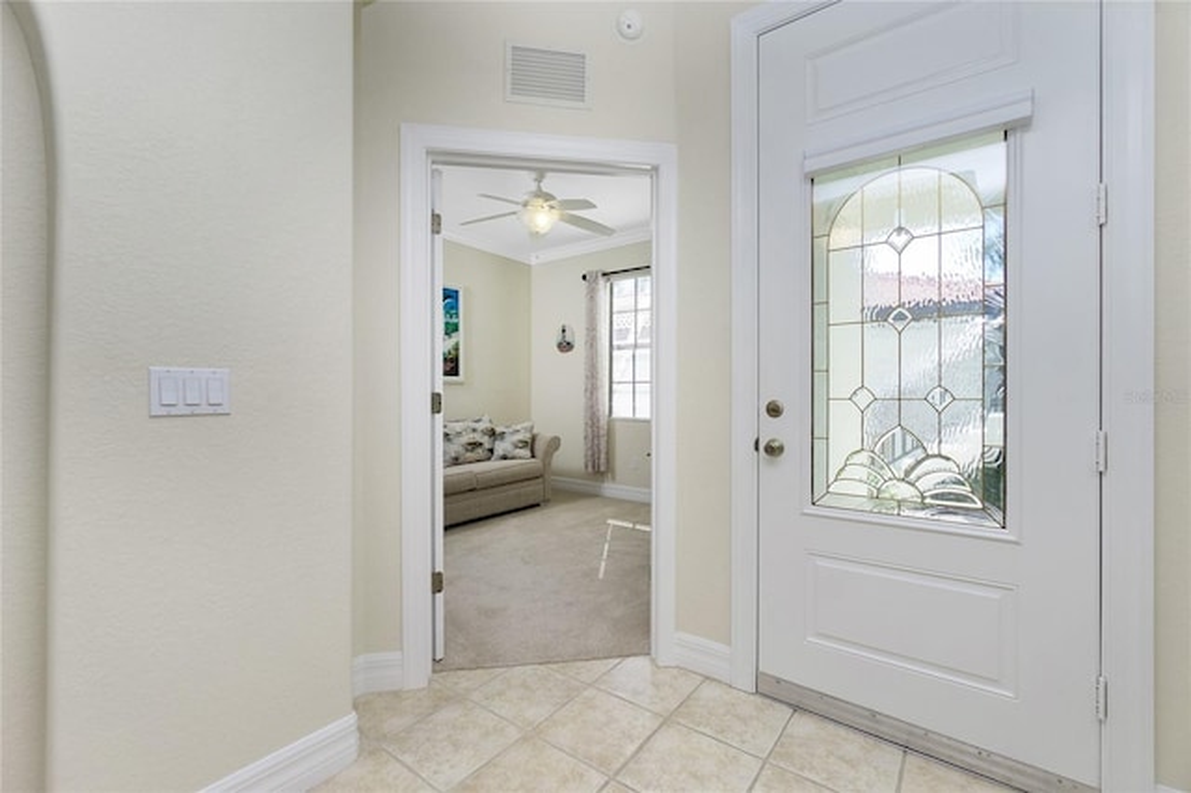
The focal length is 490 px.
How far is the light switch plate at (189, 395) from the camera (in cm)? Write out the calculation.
Edges: (149, 392), (229, 390)
True size ≈ 19.7 cm
Apparent size = √((229 - 149)² + (392 - 390)²) = 80 px
Distance = focal length × true size / apparent size = 490 × 19.7 / 80 = 120.7 cm
